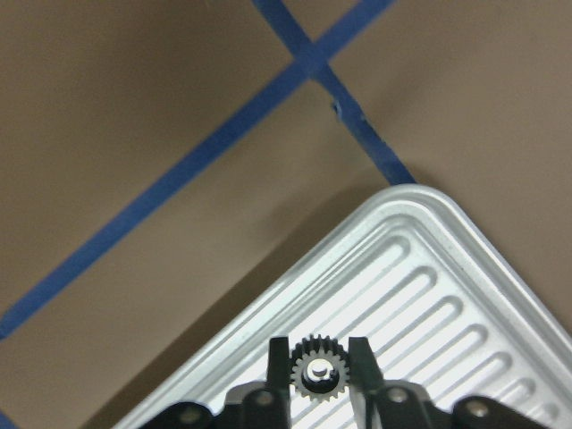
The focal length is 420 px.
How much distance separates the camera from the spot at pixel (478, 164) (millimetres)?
I'd say 189mm.
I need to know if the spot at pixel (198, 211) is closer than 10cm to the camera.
no
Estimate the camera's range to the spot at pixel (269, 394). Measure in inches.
The spot at pixel (269, 394) sits about 4.5in away.
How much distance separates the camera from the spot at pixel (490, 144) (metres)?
The spot at pixel (490, 144) sits about 0.188m away.
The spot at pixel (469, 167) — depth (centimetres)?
Roughly 19.0cm from the viewpoint.
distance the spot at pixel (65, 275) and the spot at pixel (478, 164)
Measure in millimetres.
I get 202mm.
